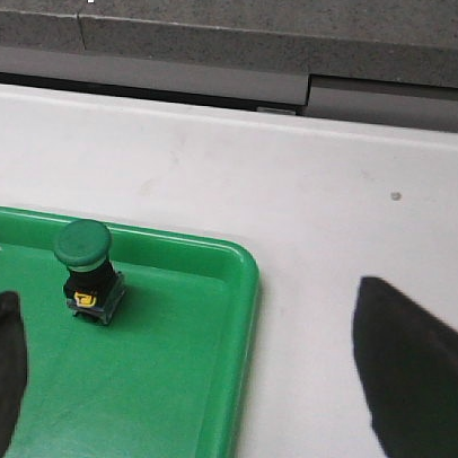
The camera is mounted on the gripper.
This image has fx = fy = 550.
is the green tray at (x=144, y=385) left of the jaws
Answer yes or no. Yes
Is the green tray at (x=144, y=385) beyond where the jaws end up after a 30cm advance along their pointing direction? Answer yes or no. No
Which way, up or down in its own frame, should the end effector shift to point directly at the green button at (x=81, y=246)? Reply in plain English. In gripper coordinates, pointing straight at the green button at (x=81, y=246) requires the gripper to move down.
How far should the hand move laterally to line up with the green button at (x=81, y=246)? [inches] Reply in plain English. In the left-right direction, the green button at (x=81, y=246) is displaced from the claw by 2.8in to the left.
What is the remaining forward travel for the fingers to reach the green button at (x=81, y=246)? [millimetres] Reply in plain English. For the fingertips to be even with the green button at (x=81, y=246), the arm must advance 227mm.
